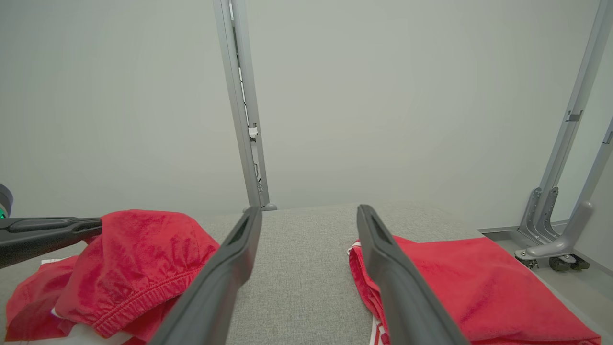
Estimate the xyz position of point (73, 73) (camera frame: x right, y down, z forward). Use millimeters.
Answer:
(-604, -262, 595)

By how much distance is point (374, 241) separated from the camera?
82 mm

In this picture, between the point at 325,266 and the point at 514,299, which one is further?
the point at 325,266

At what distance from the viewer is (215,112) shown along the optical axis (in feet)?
2.18

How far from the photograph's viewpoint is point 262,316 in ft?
0.79

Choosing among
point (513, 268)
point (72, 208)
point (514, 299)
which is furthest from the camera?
point (72, 208)

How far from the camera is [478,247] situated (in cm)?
30.0

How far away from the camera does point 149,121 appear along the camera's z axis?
2.157 feet

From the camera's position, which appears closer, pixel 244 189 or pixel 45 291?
pixel 45 291

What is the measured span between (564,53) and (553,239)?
0.62m

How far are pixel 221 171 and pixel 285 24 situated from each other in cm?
44.5

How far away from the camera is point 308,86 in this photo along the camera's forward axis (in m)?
0.66

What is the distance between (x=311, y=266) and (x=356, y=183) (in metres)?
0.50

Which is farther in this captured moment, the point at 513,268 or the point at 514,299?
the point at 513,268

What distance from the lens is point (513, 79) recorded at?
667mm

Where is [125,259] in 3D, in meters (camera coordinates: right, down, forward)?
(-0.149, 0.073, 0.195)

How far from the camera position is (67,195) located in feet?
2.33

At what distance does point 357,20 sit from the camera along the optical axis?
606mm

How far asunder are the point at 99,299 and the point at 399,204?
469 millimetres

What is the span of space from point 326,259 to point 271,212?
17.7 centimetres

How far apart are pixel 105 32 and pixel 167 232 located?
2.130 feet

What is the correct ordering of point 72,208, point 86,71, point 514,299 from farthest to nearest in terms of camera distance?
point 72,208, point 86,71, point 514,299

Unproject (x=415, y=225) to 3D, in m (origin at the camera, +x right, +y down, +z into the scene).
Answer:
(0.191, 0.090, 0.403)
